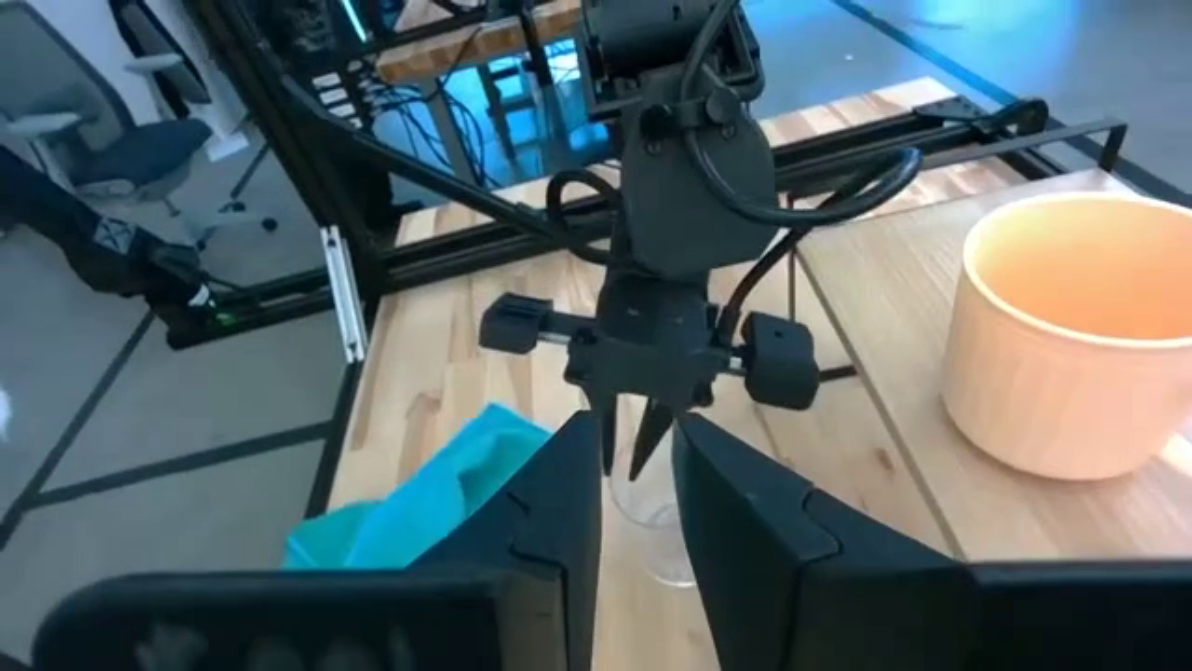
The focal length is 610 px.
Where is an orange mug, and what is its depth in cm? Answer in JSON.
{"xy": [1070, 336], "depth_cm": 19.7}
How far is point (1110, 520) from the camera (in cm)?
23.5
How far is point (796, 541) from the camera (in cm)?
6.4
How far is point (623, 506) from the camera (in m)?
0.458
